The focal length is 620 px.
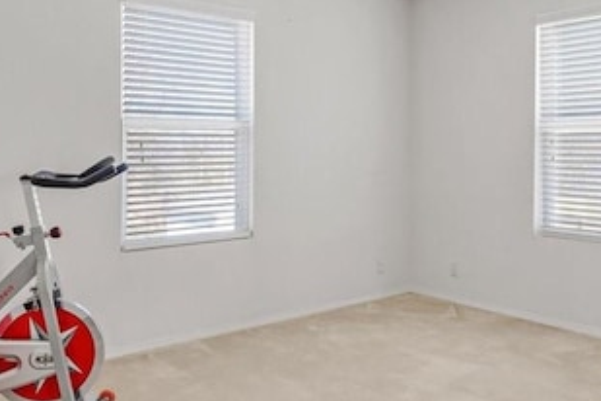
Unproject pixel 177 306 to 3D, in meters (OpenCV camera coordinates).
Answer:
(-0.77, 0.65, 3.88)

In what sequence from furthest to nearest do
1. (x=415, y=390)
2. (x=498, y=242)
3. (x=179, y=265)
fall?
(x=498, y=242), (x=179, y=265), (x=415, y=390)

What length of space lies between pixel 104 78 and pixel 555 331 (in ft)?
10.7

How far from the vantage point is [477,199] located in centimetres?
479

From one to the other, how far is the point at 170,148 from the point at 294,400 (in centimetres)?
168

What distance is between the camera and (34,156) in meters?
3.24

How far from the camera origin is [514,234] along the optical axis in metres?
4.57

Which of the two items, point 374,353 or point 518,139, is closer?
point 374,353

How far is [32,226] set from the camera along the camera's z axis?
262 cm

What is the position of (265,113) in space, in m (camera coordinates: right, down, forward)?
(-0.25, -0.60, 4.25)

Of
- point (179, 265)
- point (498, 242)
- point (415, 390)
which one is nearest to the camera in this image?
point (415, 390)

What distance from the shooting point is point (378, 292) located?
5088mm

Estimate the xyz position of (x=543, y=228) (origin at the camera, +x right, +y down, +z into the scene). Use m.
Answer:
(1.70, 0.19, 4.43)

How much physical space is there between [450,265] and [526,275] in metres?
0.65

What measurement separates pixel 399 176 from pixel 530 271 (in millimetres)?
1274

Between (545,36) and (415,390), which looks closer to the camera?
(415,390)

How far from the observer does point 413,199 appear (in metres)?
5.26

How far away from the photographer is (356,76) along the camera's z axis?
190 inches

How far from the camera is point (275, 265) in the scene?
14.4 ft

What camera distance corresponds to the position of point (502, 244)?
15.2ft

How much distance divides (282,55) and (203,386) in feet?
7.54

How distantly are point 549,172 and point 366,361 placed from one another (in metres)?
1.93

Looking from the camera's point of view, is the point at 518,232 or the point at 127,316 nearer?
the point at 127,316
